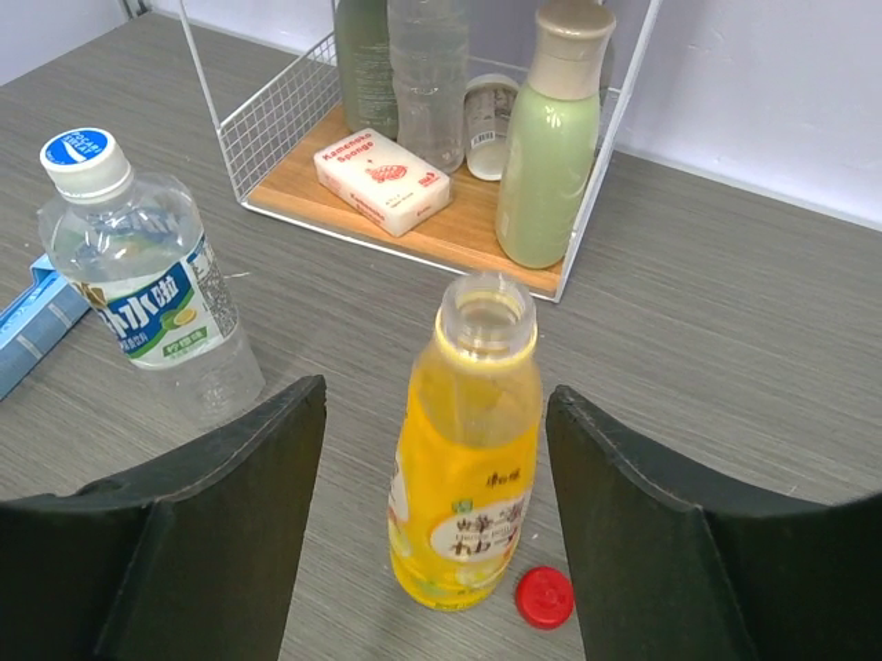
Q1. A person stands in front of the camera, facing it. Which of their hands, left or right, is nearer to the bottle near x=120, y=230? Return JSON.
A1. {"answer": "right"}

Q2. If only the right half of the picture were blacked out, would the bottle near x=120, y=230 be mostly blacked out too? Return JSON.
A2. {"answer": "no"}

